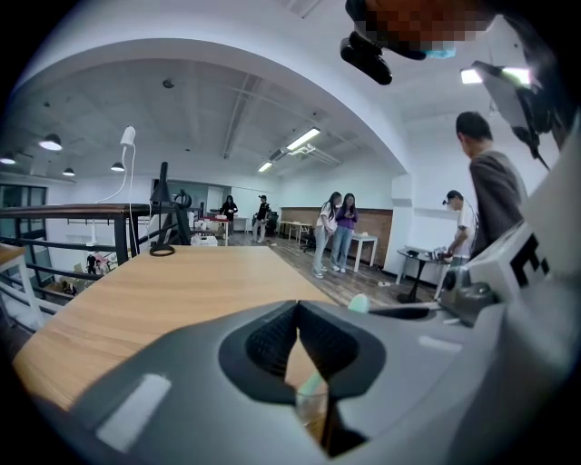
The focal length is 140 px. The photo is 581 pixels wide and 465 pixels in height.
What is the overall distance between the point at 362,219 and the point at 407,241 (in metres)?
1.19

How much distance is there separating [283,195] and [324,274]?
432.2 cm

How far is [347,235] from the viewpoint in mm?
2465

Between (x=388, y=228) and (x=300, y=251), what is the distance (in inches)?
90.99

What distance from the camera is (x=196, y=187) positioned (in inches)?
188.62

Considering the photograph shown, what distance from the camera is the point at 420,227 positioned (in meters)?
2.10

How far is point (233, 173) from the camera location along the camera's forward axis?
505.2 cm

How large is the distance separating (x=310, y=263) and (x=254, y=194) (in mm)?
4033

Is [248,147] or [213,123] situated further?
[248,147]

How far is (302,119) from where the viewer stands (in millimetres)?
2627

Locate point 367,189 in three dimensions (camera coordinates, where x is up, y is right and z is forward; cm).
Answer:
(105.3, 181.0, 303.3)

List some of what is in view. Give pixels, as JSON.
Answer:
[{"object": "cup", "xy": [312, 410]}]

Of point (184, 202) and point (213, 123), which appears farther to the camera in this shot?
point (213, 123)

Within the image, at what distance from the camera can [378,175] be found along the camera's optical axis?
2.79 m

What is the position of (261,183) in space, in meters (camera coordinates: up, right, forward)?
(2.125, -1.341, 5.613)

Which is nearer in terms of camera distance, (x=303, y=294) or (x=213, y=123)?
(x=303, y=294)

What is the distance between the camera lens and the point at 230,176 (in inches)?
197.93

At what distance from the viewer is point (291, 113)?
2.46 meters
